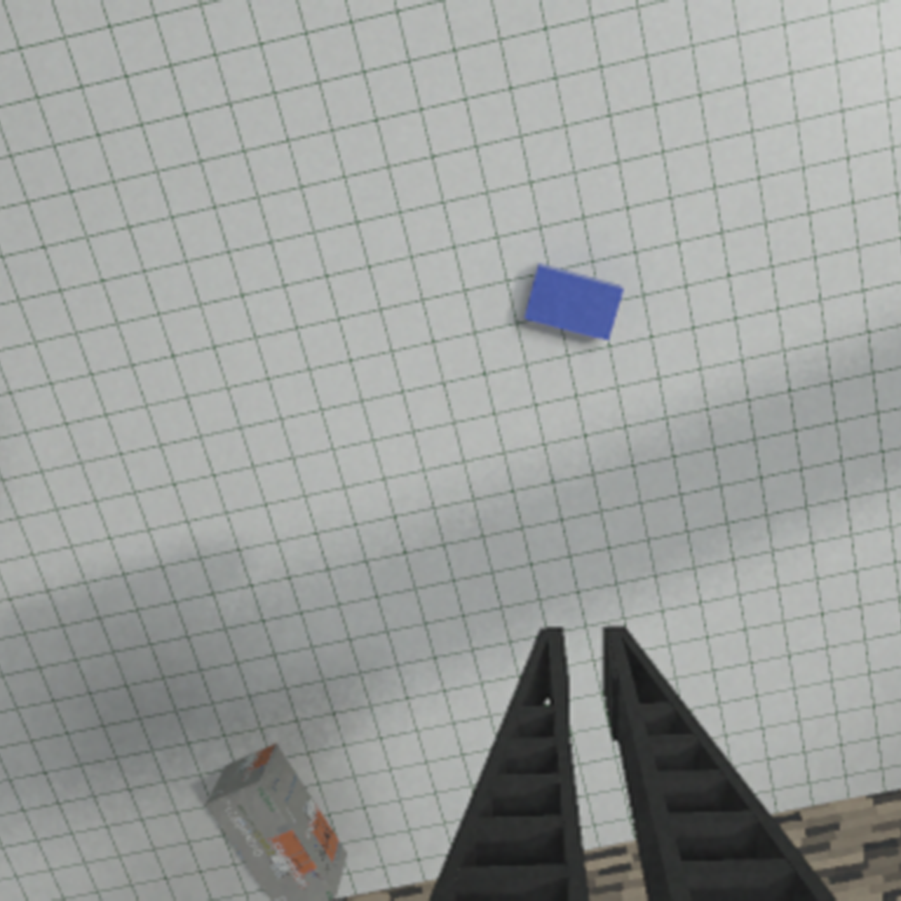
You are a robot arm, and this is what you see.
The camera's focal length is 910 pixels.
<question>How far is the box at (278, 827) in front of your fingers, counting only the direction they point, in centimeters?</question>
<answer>17.8 cm more.</answer>
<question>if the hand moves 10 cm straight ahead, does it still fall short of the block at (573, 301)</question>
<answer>yes</answer>
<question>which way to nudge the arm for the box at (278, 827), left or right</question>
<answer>Left, as far as I can tell.</answer>
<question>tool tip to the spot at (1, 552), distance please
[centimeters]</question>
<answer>29.5 cm in a straight line.</answer>
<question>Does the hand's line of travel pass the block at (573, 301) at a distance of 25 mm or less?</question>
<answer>no</answer>
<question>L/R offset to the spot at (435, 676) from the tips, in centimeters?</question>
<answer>Estimate: 4.3 cm to the left.</answer>
